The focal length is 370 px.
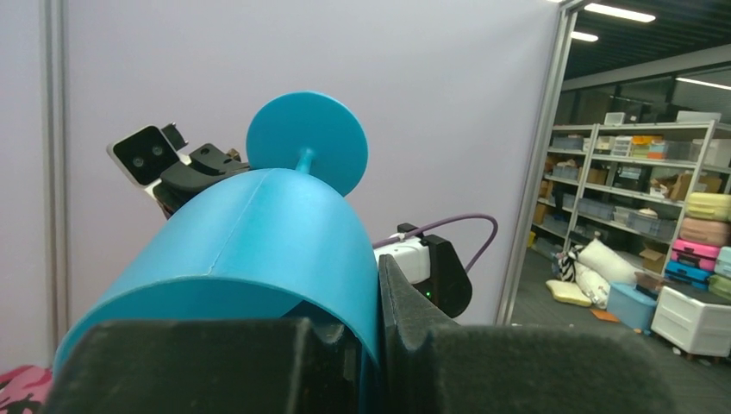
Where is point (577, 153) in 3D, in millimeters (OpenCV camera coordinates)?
(2643, -732, 4765)

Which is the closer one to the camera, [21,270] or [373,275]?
[373,275]

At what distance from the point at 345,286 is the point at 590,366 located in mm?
61

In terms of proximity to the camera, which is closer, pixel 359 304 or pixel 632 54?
pixel 359 304

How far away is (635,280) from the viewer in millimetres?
3700

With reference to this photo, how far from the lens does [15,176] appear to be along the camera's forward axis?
67.5cm

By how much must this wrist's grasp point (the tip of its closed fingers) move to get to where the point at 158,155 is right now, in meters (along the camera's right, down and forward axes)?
(-0.184, -0.066, 0.170)

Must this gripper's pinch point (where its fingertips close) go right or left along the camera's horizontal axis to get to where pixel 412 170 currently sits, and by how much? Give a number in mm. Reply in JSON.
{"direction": "right", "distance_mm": 92}

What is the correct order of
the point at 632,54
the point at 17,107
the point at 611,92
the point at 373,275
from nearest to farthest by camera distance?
the point at 373,275, the point at 17,107, the point at 632,54, the point at 611,92

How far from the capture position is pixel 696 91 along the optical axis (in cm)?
381.0

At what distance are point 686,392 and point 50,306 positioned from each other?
3436 millimetres

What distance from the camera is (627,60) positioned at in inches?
171.85

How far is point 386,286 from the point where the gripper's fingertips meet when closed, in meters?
0.047

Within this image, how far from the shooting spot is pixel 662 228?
3.694m

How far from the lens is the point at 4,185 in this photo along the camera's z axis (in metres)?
0.655

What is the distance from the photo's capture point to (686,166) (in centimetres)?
361.5

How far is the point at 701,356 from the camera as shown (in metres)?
2.957

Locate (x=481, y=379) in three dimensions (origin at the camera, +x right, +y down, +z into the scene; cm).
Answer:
(0.9, 1.4, 3.1)

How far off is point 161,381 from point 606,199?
205.27 inches

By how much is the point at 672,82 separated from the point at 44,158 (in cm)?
526.5

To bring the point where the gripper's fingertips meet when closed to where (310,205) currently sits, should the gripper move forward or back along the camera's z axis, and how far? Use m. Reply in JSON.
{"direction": "back", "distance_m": 0.040}

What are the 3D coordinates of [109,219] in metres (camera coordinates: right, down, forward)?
(-0.564, 0.019, 0.789)

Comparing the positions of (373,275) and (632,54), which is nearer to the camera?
(373,275)

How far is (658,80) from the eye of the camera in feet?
13.504

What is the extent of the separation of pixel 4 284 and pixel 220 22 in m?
0.631

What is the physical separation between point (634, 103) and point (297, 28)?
4875mm

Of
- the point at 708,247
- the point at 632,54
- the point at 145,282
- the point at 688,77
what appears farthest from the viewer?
the point at 632,54
